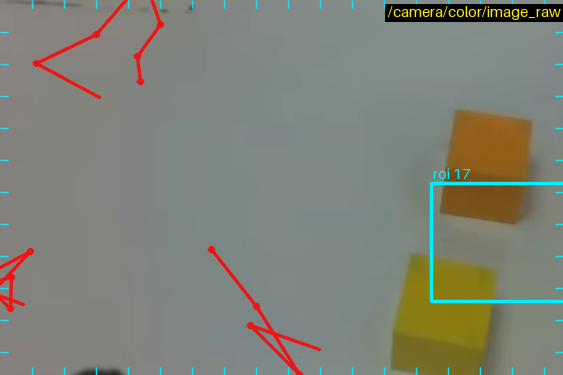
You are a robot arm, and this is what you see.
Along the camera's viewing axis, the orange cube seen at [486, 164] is 0.415 m out.
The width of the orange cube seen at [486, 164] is 0.040 m.
